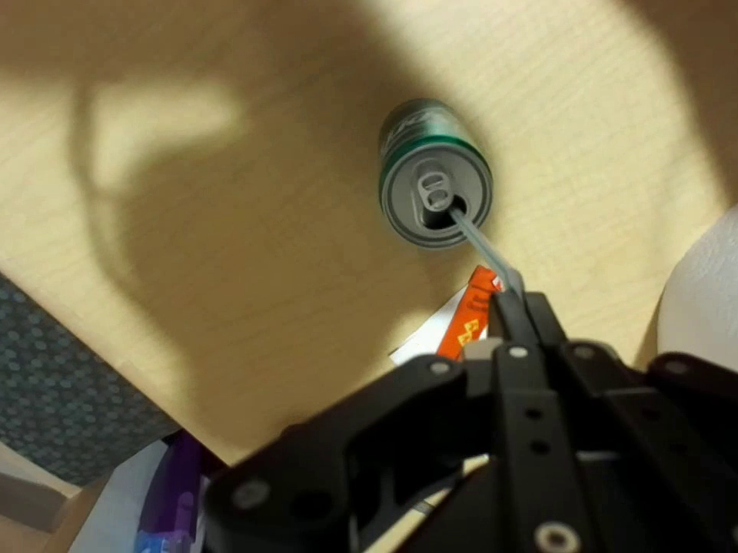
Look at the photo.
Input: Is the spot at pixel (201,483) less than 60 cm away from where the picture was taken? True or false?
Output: false
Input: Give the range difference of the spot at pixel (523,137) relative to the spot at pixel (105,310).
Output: -6.5 cm
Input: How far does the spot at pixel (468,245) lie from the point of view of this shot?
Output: 39.2 cm
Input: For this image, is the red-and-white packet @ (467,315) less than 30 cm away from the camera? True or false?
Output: false
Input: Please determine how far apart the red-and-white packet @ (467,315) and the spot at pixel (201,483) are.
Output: 106.0 cm
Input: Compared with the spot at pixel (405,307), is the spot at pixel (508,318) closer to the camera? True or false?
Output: true
